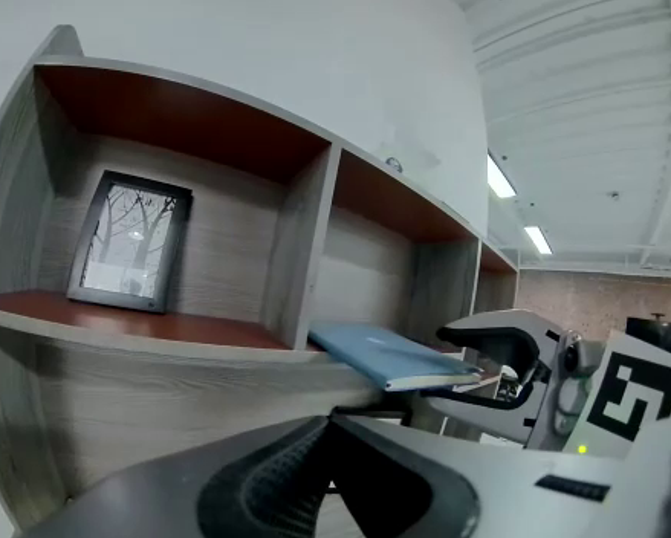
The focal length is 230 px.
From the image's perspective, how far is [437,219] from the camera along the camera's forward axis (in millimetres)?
349

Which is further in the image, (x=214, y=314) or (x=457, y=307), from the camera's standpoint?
(x=457, y=307)

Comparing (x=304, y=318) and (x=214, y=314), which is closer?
(x=304, y=318)

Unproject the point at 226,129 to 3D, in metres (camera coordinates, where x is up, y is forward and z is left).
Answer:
(0.147, 0.209, 0.108)

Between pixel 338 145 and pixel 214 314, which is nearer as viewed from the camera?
pixel 338 145

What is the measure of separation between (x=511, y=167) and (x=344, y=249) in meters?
2.884

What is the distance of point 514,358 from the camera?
185mm

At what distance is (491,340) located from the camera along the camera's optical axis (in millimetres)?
186

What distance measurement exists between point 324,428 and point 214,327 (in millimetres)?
173

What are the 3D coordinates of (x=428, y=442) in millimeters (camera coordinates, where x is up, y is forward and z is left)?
(-62, 68, -35)

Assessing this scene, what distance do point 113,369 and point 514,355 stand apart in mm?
449

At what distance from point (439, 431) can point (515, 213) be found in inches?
145.21

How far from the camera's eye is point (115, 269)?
7.42 inches

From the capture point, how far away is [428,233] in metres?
0.413

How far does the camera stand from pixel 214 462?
5.3 cm

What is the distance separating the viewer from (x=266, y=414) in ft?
0.993

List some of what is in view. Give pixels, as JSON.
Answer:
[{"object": "book", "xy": [388, 356]}]

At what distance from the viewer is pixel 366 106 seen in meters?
0.418
